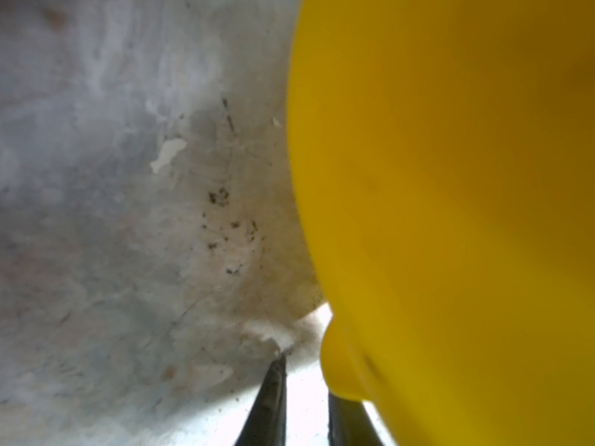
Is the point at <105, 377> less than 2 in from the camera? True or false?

false

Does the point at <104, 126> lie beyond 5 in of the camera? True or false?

false

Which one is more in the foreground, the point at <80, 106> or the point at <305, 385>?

The point at <80, 106> is the nearer one.

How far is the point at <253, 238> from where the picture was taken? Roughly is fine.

3 in from the camera.

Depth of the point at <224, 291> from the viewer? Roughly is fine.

Close to 3 in.

